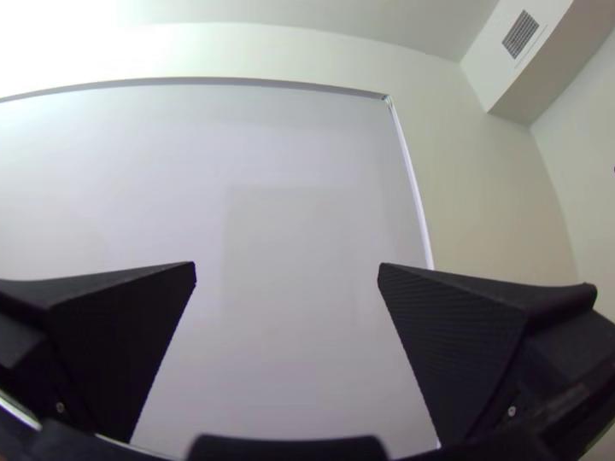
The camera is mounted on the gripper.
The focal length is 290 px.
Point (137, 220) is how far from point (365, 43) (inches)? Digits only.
47.7
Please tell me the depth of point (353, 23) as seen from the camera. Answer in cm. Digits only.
108.0
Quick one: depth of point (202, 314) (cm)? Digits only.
63.1
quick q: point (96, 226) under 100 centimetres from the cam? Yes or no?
yes
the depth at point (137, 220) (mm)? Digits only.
668
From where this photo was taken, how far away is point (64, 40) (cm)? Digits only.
78.0
